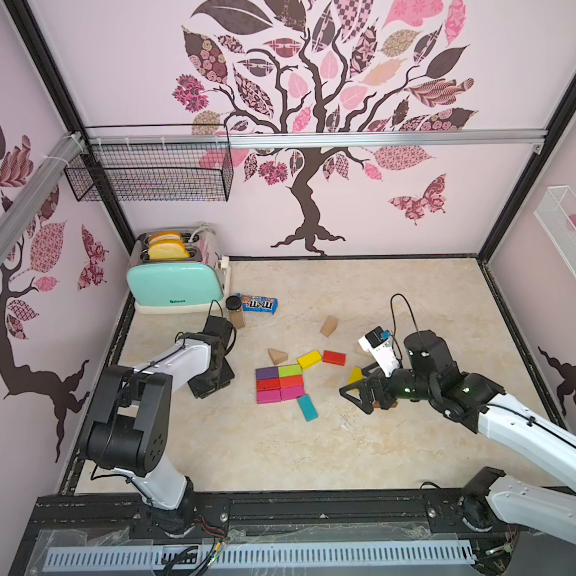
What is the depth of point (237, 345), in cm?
102.6
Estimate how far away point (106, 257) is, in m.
1.072
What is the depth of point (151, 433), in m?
0.469
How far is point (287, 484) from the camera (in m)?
0.799
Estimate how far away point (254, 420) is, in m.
0.890
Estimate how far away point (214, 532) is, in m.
0.724
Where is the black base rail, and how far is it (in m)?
(472, 516), 0.669 m
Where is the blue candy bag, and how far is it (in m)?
(253, 303), 1.100 m
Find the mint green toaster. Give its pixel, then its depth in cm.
(175, 268), 97.0 cm
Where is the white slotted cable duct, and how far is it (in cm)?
(457, 549), 71.7 cm
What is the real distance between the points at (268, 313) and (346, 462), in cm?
46.0
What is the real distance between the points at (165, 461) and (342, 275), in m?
0.785
